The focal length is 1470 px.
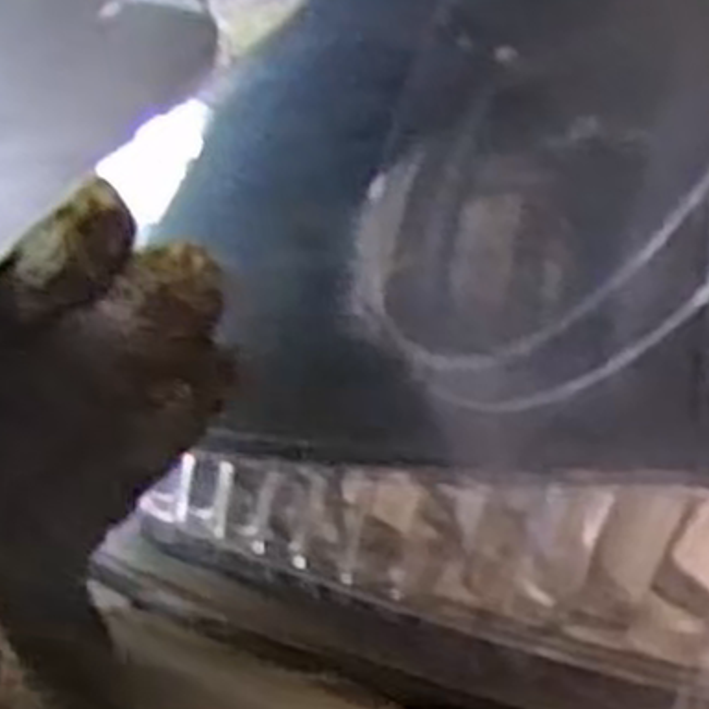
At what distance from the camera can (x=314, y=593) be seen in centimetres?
23.8

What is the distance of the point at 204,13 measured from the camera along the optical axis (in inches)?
8.20

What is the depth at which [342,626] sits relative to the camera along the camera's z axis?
23.7 cm

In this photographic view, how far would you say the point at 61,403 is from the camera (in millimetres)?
238

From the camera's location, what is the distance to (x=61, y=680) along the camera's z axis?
0.761 feet

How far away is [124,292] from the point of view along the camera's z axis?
0.226 meters

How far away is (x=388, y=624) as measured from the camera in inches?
9.22

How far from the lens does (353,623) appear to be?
0.236 m

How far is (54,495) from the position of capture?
0.804 ft
